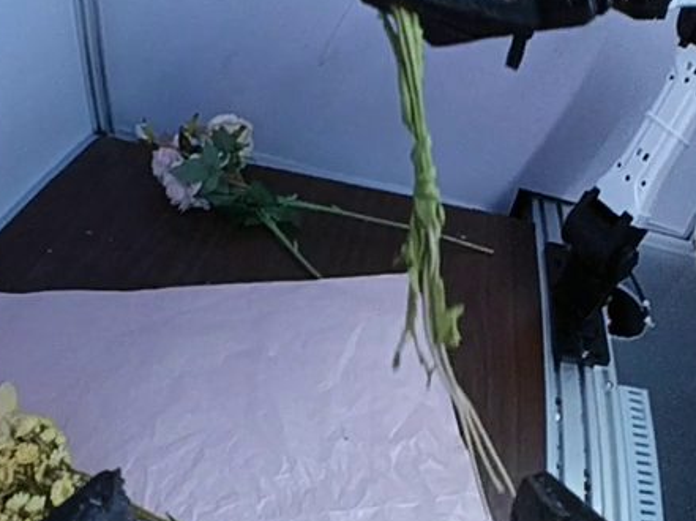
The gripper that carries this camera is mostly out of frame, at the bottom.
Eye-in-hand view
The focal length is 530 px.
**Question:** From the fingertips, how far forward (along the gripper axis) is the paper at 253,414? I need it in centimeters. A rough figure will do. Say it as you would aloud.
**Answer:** Thirty centimetres.

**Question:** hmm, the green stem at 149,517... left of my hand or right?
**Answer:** Left.

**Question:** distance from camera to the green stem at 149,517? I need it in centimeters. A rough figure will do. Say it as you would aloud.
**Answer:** Thirty-eight centimetres.

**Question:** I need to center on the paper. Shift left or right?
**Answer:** Left.

